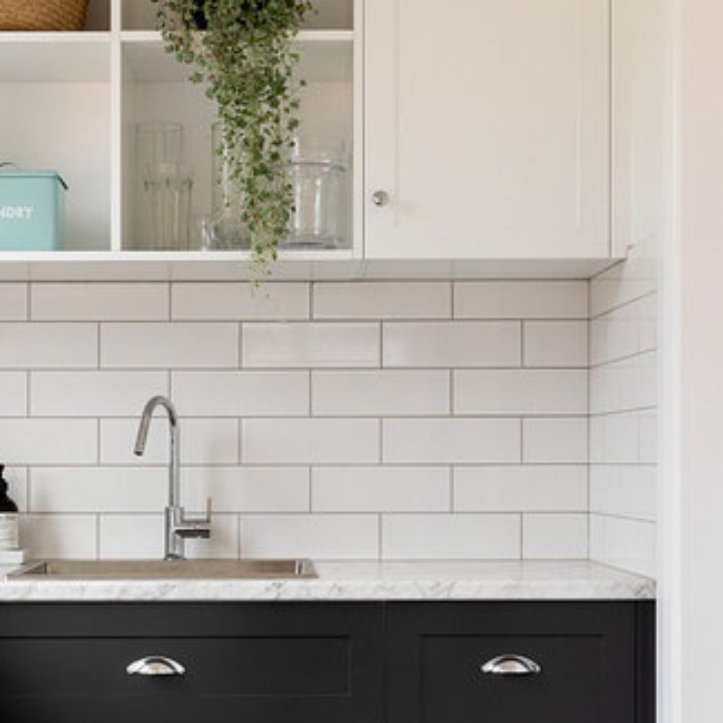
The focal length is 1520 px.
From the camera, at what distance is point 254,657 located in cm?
275

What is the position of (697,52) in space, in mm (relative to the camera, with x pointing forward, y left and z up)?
(2808, -589, 541)

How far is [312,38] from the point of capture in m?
3.11

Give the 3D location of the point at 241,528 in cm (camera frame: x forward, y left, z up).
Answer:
(337, 27, -37)

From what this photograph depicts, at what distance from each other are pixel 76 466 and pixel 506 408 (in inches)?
38.2

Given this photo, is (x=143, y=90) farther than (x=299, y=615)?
Yes

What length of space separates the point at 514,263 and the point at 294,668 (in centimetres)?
98

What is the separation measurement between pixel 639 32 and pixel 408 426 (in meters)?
0.96

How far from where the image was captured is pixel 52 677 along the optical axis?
272 centimetres

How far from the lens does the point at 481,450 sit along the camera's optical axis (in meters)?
3.43

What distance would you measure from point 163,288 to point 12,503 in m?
0.59

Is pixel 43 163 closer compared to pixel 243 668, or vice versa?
pixel 243 668

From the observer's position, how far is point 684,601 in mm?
2713

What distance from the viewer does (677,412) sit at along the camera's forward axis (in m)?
2.74

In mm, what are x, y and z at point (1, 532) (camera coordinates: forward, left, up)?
(3178, 770, -364)

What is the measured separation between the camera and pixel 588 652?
282 cm

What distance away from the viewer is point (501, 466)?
3.42 meters

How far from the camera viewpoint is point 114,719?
2.71 metres

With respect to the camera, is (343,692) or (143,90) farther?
(143,90)

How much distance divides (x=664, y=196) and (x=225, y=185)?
902mm

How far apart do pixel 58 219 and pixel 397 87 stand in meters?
0.73
